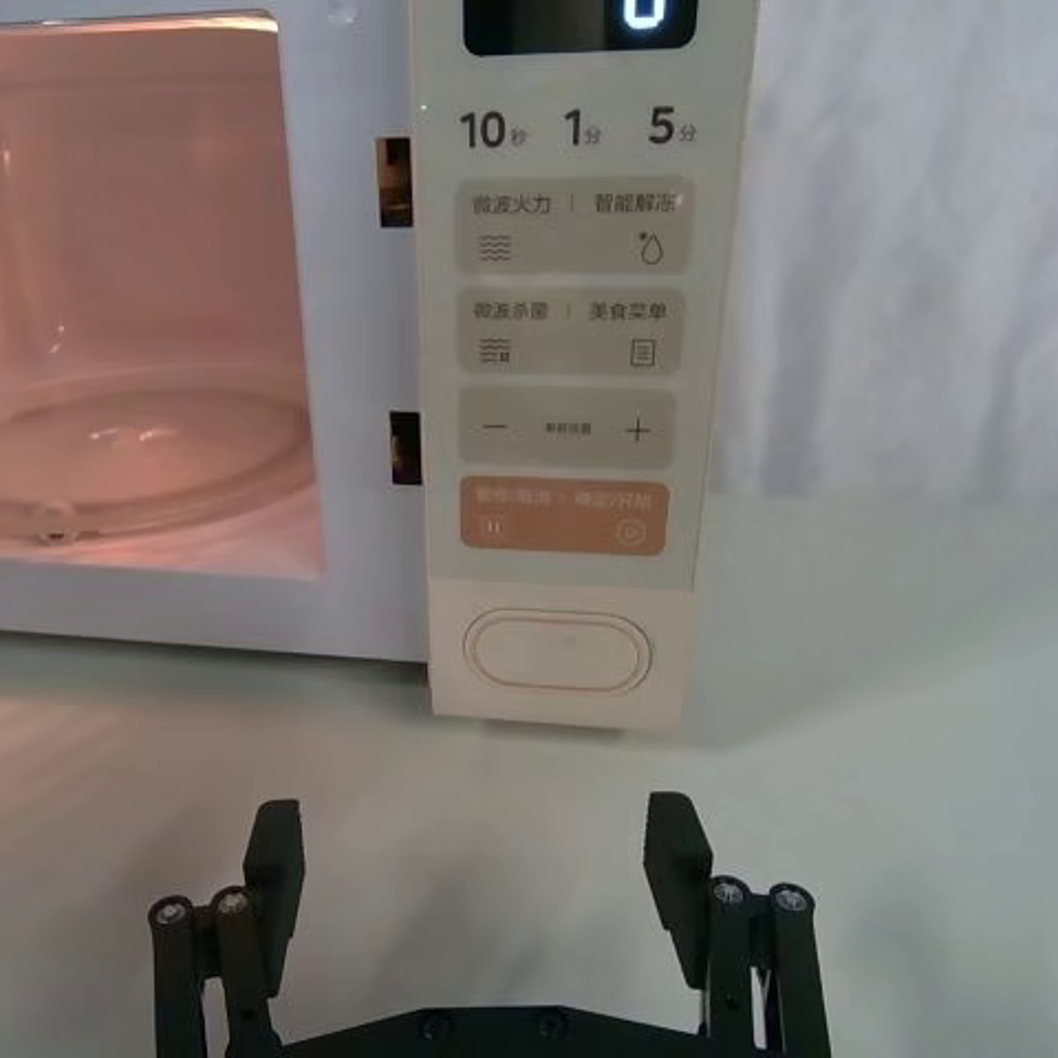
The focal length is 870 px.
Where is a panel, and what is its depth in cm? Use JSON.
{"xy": [560, 653], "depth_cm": 26.9}
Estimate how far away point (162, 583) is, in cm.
31.2
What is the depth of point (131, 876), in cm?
24.6
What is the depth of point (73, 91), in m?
0.508
